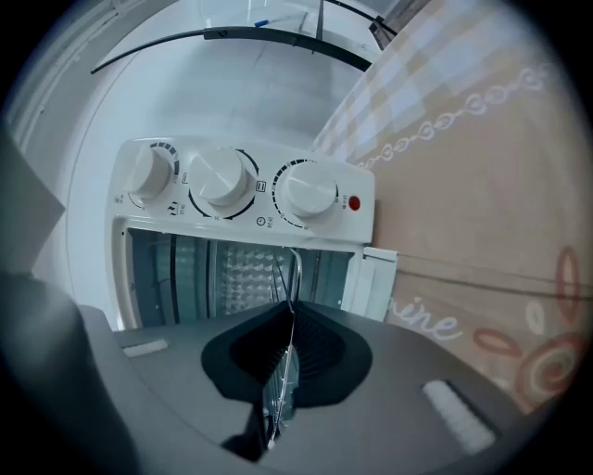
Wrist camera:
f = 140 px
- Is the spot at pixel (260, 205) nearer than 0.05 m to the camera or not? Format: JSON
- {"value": false}
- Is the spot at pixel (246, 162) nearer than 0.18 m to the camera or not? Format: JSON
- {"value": true}
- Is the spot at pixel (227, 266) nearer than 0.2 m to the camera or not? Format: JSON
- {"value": false}
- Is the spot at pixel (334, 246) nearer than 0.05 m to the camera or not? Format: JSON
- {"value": false}
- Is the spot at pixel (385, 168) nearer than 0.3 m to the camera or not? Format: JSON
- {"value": true}
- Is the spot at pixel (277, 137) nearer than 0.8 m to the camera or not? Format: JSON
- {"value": true}
